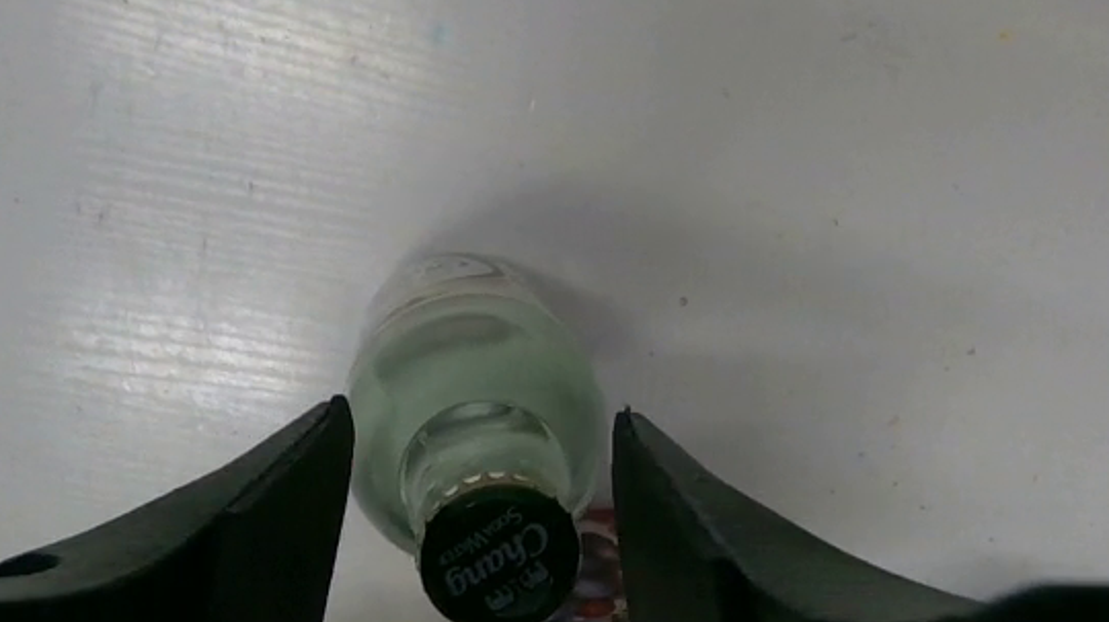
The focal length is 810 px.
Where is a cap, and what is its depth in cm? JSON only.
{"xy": [500, 549], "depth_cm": 12.9}
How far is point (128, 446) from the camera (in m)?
0.29
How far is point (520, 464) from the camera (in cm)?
13.7
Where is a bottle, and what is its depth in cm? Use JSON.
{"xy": [477, 401], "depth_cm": 15.6}
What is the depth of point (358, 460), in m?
0.17
